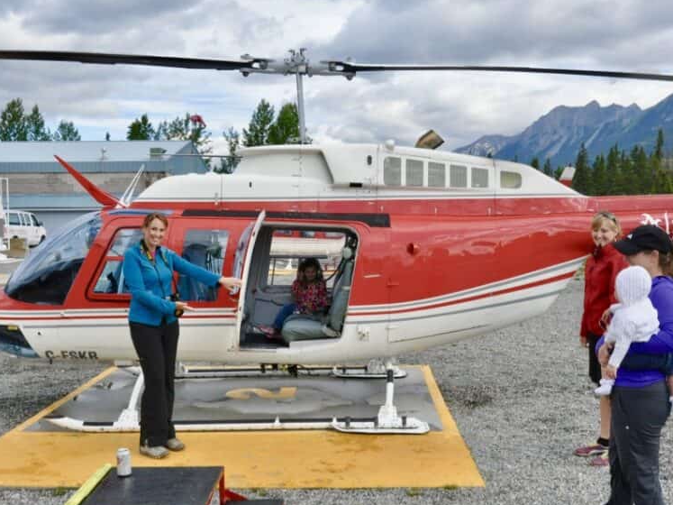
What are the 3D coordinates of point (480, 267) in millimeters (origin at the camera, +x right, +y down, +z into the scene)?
(1410, 145, 6706)

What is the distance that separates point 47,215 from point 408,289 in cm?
3841

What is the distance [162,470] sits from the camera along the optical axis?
3.73m

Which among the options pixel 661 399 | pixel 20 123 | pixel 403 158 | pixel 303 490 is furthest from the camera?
pixel 20 123

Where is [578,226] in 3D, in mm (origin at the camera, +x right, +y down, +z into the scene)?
(2430, -258, 6880)

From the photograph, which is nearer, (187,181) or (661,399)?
(661,399)

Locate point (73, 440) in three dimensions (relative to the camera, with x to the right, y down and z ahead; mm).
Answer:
(-2363, 1686, 6119)

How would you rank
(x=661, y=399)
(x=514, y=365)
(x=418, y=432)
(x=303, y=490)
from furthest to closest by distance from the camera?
(x=514, y=365), (x=418, y=432), (x=303, y=490), (x=661, y=399)

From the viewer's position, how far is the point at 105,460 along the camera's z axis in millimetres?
5606

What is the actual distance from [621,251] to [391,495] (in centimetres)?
241

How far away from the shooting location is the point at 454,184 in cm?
752

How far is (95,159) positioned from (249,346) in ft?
129

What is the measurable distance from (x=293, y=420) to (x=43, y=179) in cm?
3938

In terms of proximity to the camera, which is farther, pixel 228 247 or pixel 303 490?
pixel 228 247

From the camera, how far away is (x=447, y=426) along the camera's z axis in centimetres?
643

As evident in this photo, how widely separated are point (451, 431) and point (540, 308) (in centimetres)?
169

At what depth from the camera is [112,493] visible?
3.42 meters

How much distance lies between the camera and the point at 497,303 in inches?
270

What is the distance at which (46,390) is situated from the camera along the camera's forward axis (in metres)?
8.14

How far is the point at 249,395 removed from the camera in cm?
757

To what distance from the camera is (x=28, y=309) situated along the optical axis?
648 centimetres

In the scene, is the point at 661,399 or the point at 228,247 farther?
the point at 228,247

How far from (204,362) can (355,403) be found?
169 centimetres
